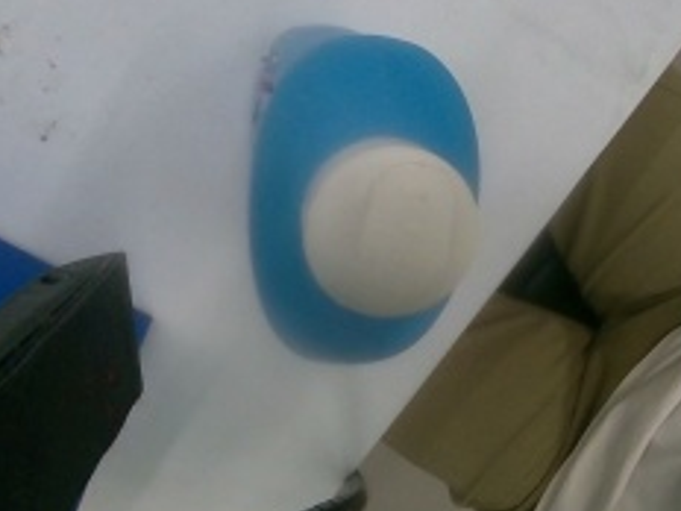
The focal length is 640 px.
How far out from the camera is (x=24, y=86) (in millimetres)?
282

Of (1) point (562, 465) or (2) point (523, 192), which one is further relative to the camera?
(1) point (562, 465)

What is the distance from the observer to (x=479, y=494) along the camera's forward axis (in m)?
0.53

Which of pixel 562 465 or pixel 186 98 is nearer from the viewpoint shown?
pixel 186 98

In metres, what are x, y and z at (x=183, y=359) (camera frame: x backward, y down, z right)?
(-0.338, 0.055, -0.082)

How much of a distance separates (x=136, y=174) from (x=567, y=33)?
0.22 metres

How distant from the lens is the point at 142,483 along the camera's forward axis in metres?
0.36

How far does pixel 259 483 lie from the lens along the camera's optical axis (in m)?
0.37

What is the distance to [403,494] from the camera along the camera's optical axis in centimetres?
114.5

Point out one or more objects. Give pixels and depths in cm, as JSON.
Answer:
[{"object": "cap", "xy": [388, 227], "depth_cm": 11.3}]

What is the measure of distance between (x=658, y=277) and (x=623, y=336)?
5.5 cm

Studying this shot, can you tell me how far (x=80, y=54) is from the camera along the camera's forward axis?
0.916 feet

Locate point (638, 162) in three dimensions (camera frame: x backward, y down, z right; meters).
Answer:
(-0.462, -0.068, 0.220)

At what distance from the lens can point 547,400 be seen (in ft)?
1.66

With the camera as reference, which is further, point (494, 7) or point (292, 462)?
point (292, 462)

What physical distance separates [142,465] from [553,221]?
0.37 metres

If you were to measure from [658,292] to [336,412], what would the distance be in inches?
11.21

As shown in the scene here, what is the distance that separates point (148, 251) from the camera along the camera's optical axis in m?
0.31
